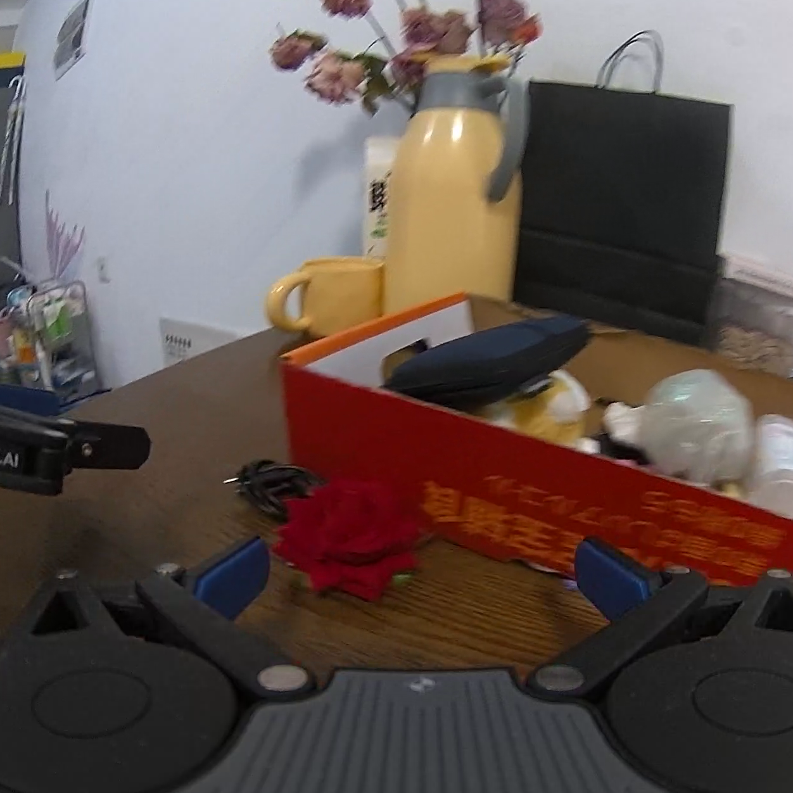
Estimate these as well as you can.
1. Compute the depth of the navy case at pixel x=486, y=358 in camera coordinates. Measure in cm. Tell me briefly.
21.3cm.
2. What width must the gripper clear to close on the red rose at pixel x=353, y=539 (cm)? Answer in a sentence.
That'd be about 5.9cm.
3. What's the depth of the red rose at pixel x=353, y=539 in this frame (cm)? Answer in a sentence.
That's 18.4cm.
